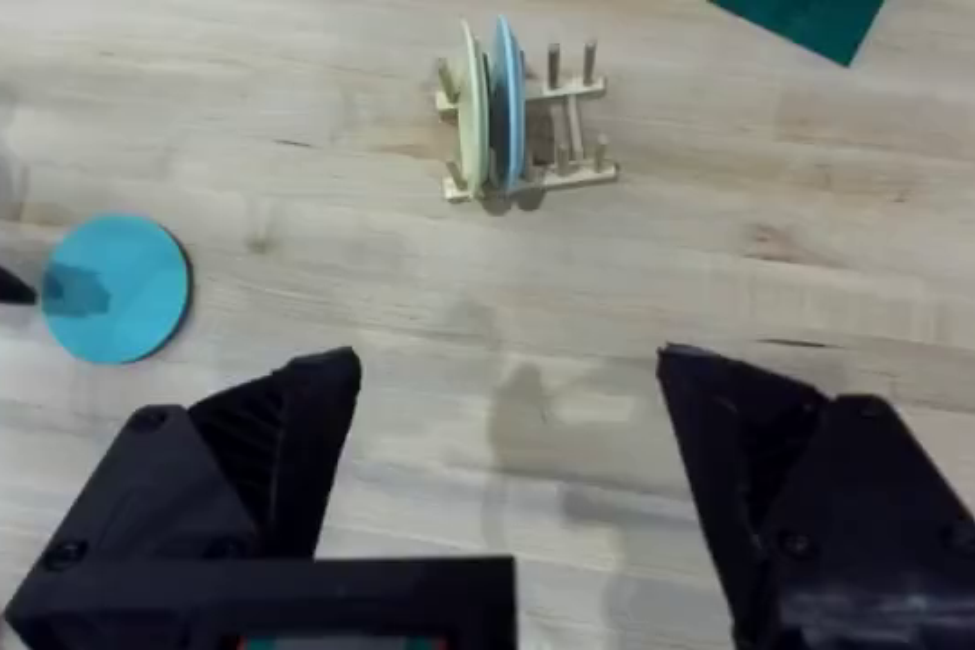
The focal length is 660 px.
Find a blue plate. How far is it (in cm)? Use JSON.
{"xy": [118, 278], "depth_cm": 50.8}
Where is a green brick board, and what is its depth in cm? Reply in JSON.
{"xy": [824, 26], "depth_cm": 49.8}
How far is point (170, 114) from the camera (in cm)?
52.4
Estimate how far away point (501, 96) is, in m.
0.412
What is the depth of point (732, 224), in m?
0.489
